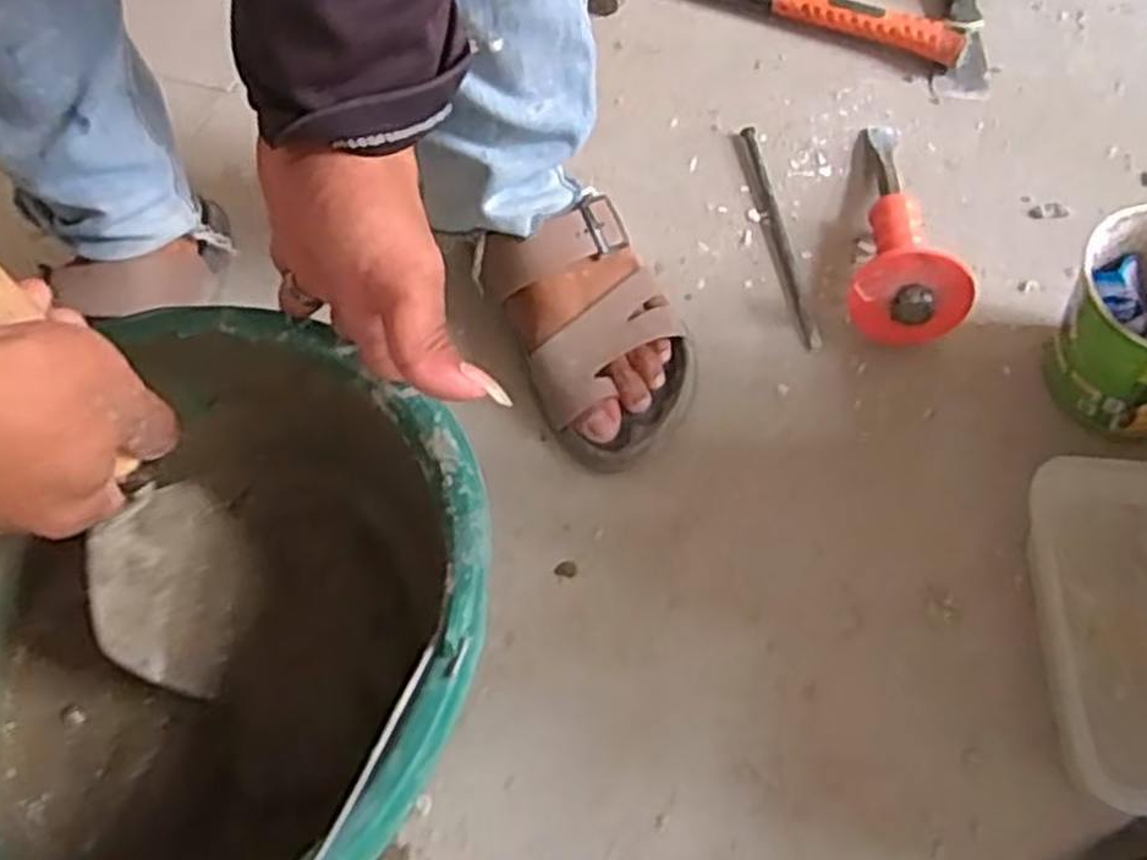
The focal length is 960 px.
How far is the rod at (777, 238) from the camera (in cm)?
69.7
